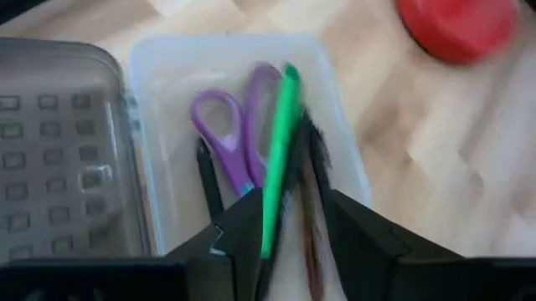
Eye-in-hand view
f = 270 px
How far forward until the jaws are level with the black pen seen at (207, 172)? A rough figure will do.
6 centimeters
Gripper needs to go left or right to reach the black pen seen at (207, 172)?
left
